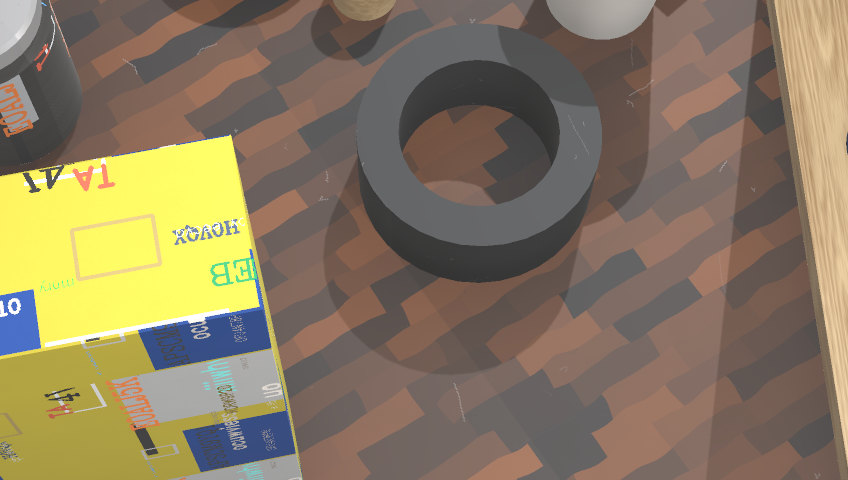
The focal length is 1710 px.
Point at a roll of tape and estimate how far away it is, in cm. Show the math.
Location: (491, 81)
Opposite edges: (479, 23), (479, 282)
Apparent span = 282 − 23 = 259 px
True span ≈ 12.5 cm
Distance = focal length × true span ÷ apparent span = 1710 × 12.5 ÷ 259 = 82.5 cm
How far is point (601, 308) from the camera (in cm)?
82.5
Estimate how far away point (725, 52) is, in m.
0.88
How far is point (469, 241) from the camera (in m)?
0.79
